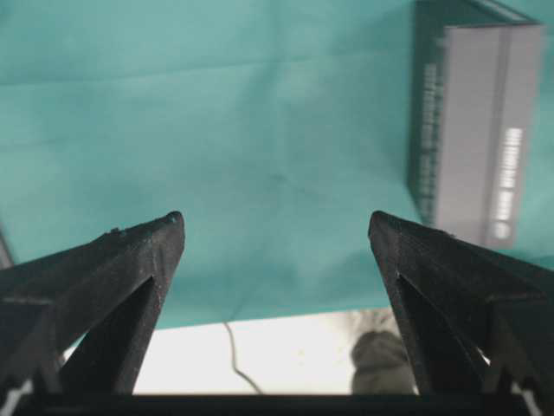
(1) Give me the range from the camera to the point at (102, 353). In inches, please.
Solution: The depth of the point at (102, 353) is 5.1 in.
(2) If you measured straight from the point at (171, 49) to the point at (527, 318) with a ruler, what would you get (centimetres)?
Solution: The segment joining the point at (171, 49) and the point at (527, 318) has a length of 33.4 cm.
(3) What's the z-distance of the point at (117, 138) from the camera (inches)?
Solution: From the lens, the point at (117, 138) is about 16.1 in away.
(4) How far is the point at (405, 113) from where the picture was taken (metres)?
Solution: The point at (405, 113) sits 0.402 m from the camera.
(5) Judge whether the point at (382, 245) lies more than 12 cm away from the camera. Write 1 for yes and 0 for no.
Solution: 1
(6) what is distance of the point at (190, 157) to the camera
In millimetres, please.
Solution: The camera sees the point at (190, 157) at a depth of 418 mm.
